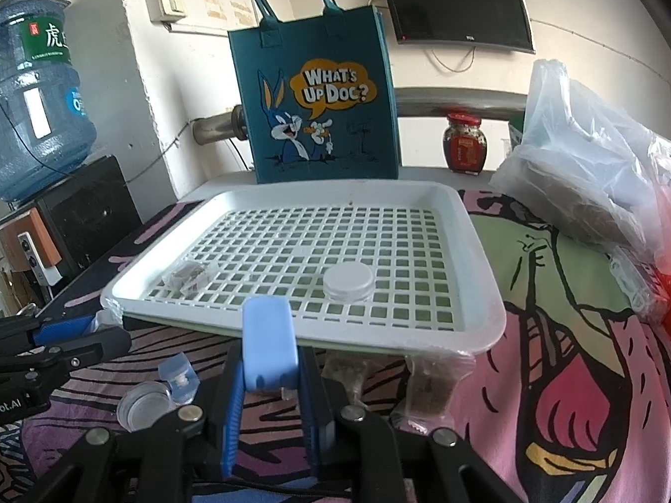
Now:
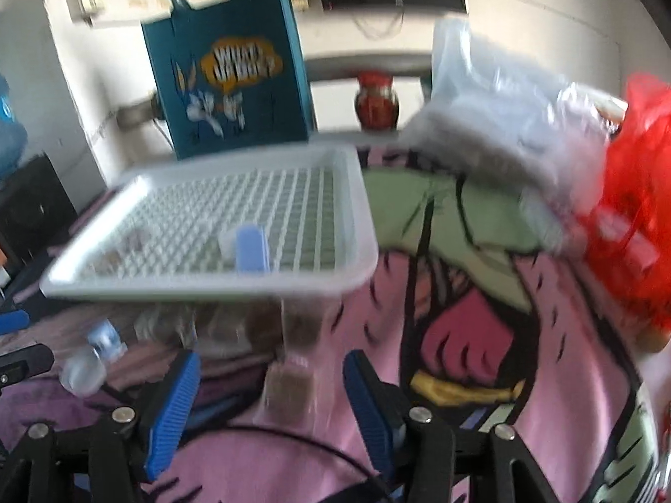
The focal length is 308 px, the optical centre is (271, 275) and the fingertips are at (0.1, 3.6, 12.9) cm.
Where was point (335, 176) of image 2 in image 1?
[437, 221]
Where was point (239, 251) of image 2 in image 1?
[346, 294]
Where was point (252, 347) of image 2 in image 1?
[366, 407]
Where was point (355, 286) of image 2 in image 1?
[487, 348]
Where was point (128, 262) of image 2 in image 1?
[209, 287]
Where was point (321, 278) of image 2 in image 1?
[452, 336]
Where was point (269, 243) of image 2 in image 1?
[378, 288]
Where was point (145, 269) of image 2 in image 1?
[231, 298]
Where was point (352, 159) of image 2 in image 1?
[457, 202]
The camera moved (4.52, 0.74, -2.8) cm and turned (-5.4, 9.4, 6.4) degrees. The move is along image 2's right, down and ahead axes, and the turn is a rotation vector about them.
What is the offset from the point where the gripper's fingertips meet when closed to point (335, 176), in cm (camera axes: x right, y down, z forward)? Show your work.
In image 1: (437, 221)
Lens distortion: too large to triangulate
Depth by eye ≈ 33.7 cm
Right of the camera ≈ 7.3 cm
Down from the camera ≈ -11.4 cm
Offset = (right, down, depth) − fingertips = (7.3, -11.4, 33.7) − (0.1, 3.6, 12.9) = (7.2, -15.0, 20.8) cm
Would closing now pinch that exact spot? no
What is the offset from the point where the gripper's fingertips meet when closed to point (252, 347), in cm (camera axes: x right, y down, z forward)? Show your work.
In image 1: (366, 407)
Lens distortion: too large to triangulate
Depth by eye ≈ 19.8 cm
Right of the camera = (x − centre x) × depth / focal length = (252 − 271) × 19.8 / 308 = -1.2 cm
Down from the camera = (y − centre y) × depth / focal length = (347 − 275) × 19.8 / 308 = 4.6 cm
Offset = (right, down, depth) − fingertips = (-1.2, 4.6, 19.8) − (0.1, 3.6, 12.9) = (-1.3, 1.0, 6.9) cm
Would closing now pinch that exact spot? no
